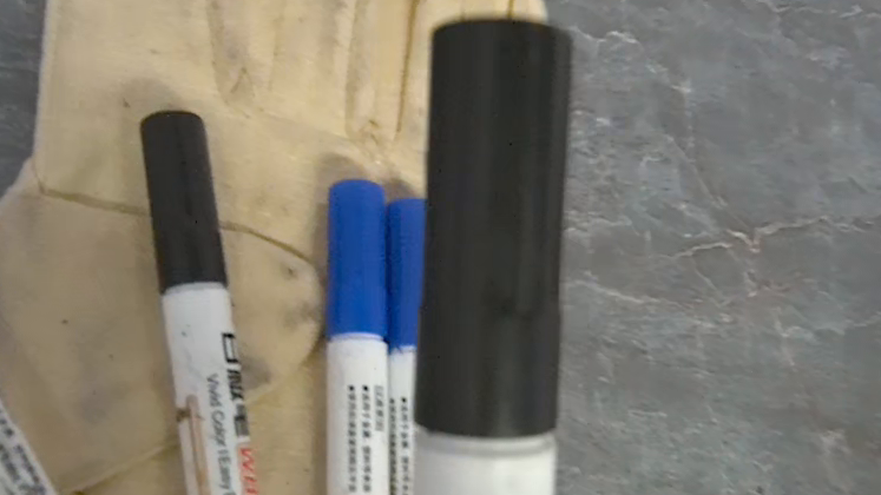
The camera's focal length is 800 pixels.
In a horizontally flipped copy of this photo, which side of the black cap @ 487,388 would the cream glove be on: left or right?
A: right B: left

A

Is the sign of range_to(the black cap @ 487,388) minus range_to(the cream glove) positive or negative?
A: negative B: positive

A

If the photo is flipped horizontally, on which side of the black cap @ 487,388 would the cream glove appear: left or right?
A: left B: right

B

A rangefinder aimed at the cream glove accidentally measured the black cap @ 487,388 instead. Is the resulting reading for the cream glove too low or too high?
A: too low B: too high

A

